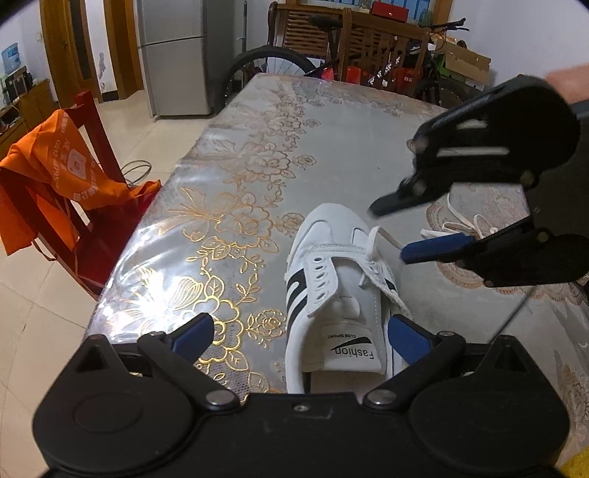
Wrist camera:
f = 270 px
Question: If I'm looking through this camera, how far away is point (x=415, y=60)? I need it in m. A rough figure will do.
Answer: roughly 1.01 m

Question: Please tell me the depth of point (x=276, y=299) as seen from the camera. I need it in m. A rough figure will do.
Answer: roughly 0.23 m

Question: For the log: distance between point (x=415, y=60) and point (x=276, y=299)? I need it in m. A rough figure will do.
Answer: roughly 1.38 m

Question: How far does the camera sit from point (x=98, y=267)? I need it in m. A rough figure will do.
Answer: roughly 0.60 m

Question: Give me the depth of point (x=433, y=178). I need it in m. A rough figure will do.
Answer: roughly 0.12 m

